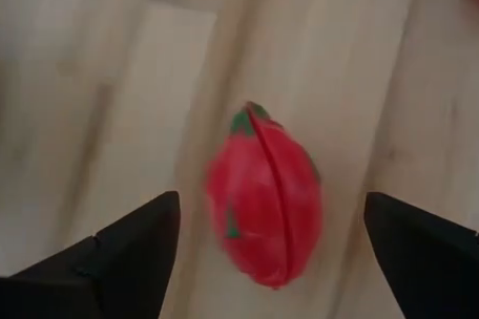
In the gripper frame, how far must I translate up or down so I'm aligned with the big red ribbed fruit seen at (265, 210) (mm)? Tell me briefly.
Approximately 9 millimetres down.
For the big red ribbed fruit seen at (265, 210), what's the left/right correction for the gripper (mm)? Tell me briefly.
Looks like 2 millimetres left.
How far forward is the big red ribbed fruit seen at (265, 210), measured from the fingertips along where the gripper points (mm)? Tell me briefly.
About 16 millimetres.
